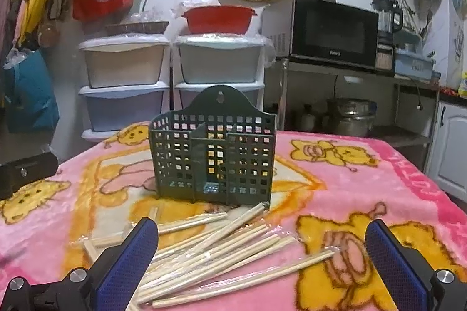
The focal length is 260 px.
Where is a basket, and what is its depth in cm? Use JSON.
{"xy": [212, 149], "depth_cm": 33.4}
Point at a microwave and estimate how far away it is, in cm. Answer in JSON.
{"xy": [306, 28], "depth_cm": 90.9}
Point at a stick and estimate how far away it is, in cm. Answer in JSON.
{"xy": [265, 276], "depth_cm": 22.3}
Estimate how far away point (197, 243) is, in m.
0.268
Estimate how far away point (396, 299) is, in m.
0.071
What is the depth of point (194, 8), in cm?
81.1
